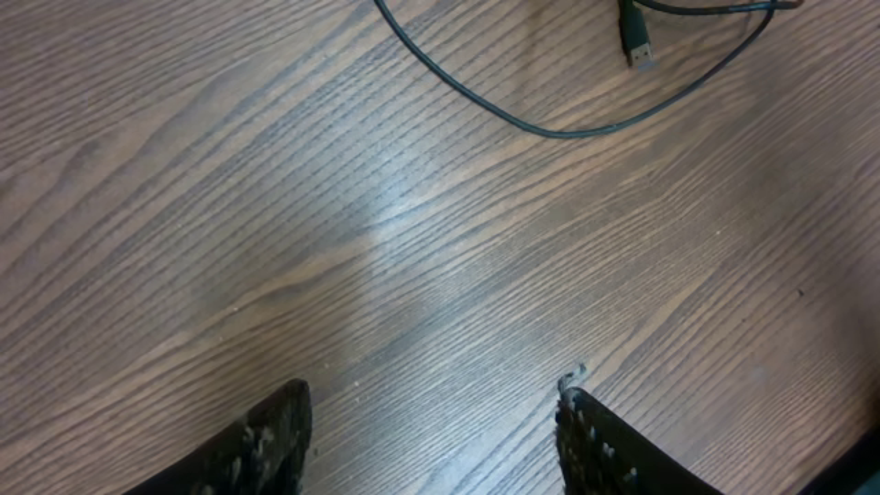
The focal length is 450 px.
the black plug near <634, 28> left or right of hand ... Right.
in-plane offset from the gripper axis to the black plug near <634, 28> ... Right 5.3 in, then up 2.9 in.
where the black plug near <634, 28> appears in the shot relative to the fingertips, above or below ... Above.
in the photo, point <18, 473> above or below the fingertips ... Below.
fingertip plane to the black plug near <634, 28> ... 10.8 in.
